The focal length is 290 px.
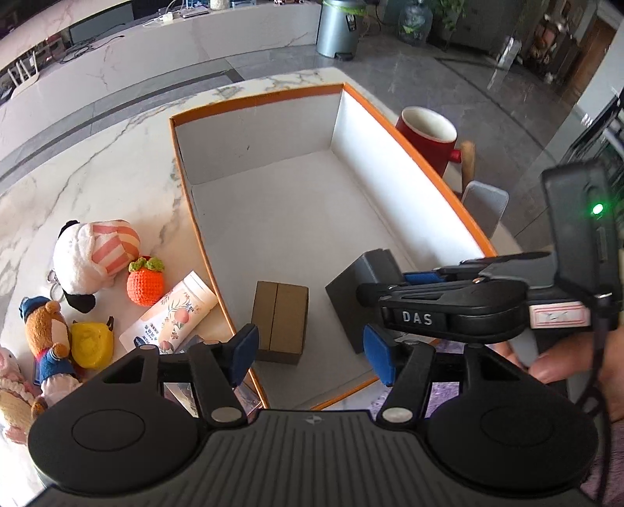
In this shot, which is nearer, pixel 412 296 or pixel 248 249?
pixel 412 296

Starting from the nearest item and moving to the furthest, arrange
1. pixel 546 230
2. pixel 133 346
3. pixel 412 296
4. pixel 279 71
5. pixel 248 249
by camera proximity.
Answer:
pixel 412 296 → pixel 133 346 → pixel 248 249 → pixel 546 230 → pixel 279 71

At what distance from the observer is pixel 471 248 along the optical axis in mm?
235

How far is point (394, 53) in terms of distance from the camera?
1.653 meters

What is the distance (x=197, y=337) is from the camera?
0.803ft

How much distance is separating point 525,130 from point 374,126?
1974 mm

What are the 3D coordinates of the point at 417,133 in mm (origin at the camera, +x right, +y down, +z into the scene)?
(129, -156, 316)

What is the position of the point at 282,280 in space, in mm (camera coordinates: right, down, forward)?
(-32, 20, 305)

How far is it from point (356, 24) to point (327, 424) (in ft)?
6.060

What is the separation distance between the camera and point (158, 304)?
0.256m

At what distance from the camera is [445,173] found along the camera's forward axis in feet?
1.371

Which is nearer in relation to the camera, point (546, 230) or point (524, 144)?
point (546, 230)

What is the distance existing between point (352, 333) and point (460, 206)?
6.05 inches

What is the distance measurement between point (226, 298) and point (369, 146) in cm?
23.7

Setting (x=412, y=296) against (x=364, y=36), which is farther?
(x=364, y=36)

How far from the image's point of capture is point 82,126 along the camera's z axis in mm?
991

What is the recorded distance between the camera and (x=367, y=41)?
5.583 ft

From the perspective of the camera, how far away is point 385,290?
201 mm

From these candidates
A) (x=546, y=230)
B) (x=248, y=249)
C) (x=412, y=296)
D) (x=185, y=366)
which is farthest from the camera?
(x=546, y=230)

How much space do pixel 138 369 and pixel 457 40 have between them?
10.122 feet

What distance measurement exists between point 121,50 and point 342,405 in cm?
172.8

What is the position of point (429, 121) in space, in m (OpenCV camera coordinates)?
(0.167, -0.199, 0.359)

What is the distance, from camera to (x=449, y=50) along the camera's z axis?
1.969 metres
